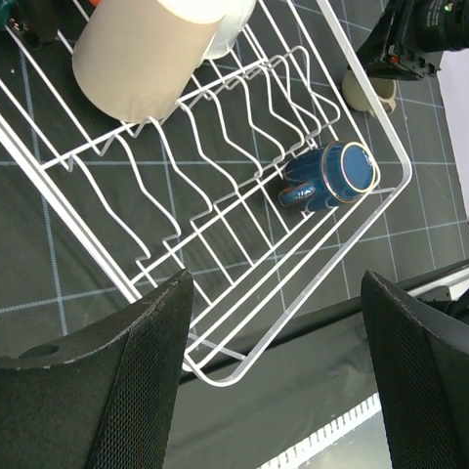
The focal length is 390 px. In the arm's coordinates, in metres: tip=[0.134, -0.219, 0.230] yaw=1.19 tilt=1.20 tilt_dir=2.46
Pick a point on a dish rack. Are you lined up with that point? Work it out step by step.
Dish rack: at (277, 243)
Going straight down, the gripper lands at: (119, 305)
Error right in the image ≈ 0.162 m
Error up in the image ≈ 0.071 m
Image right, in the arm's axes = (cos(yaw), sin(yaw)) = (cos(1.19), sin(1.19)) = (0.372, 0.928)
Image up, in the arm's axes = (-sin(yaw), cos(yaw)) = (-0.928, 0.372)
Move = error right * image right + error up * image up = 0.162 * (0.372, 0.928) + 0.071 * (-0.928, 0.372) = (-0.006, 0.177) m
Target = tip + move = (0.134, -0.219) + (-0.006, 0.177) = (0.128, -0.042) m
Distance to move = sqrt((-0.006)^2 + 0.177^2) = 0.177 m
Lined up (within 0.02 m)? 0.177 >= 0.02, so no
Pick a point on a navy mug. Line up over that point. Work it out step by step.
Navy mug: at (330, 176)
Going straight down, the gripper lands at: (119, 305)
Error right in the image ≈ 0.154 m
Error up in the image ≈ 0.120 m
Image right, in the arm's axes = (cos(yaw), sin(yaw)) = (cos(1.19), sin(1.19)) = (0.372, 0.928)
Image up, in the arm's axes = (-sin(yaw), cos(yaw)) = (-0.928, 0.372)
Move = error right * image right + error up * image up = 0.154 * (0.372, 0.928) + 0.120 * (-0.928, 0.372) = (-0.054, 0.188) m
Target = tip + move = (0.134, -0.219) + (-0.054, 0.188) = (0.080, -0.031) m
Distance to move = sqrt((-0.054)^2 + 0.188^2) = 0.196 m
Lined up before moving (within 0.02 m)? 0.196 >= 0.02, so no
